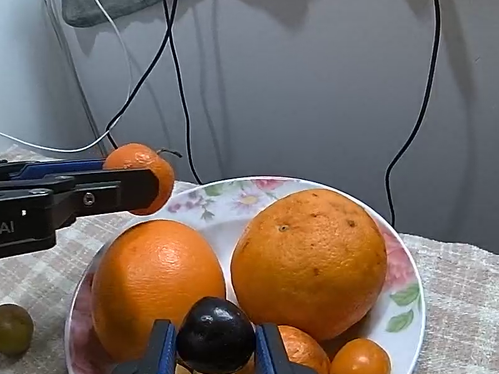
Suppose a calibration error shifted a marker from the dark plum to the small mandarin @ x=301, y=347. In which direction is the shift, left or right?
right
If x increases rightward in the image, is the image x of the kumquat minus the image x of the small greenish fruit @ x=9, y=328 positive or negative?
positive
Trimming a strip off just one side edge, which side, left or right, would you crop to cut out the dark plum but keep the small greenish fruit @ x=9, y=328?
right
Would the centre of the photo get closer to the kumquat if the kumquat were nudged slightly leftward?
yes
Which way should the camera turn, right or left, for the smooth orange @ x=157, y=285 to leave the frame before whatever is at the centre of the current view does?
right
